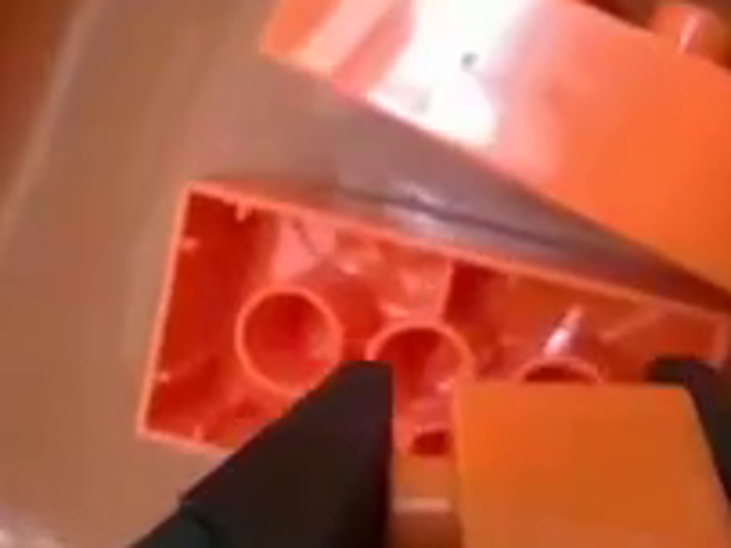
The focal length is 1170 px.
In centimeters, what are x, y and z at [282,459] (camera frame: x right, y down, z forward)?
(-0.6, 1.3, 8.3)

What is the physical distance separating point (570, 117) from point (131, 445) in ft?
0.29

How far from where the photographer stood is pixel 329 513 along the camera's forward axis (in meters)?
0.07

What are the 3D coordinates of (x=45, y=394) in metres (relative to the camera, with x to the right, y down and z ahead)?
(-0.045, 0.017, 0.168)

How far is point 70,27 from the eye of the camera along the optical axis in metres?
0.16

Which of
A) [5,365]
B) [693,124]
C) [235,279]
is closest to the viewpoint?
[693,124]

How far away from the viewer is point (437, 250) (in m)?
0.12

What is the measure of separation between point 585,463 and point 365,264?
48 mm

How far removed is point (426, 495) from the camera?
0.277 ft

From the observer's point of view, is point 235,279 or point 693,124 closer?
point 693,124

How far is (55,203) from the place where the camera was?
6.43 inches

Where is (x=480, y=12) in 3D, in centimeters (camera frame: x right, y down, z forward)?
(1.1, -2.4, 10.8)

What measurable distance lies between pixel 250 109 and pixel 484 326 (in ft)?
0.16

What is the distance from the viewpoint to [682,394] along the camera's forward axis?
0.09 metres

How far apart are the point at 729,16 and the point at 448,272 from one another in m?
0.05

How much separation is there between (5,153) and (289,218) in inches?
2.10

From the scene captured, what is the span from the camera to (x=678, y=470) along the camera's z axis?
8.4 cm

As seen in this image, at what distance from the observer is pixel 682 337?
123 mm

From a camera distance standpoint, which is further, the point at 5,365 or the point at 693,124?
the point at 5,365

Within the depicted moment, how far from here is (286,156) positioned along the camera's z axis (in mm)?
155

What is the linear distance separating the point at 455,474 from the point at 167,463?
8.8cm

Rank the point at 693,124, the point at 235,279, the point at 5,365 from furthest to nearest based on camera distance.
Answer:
the point at 5,365 > the point at 235,279 > the point at 693,124
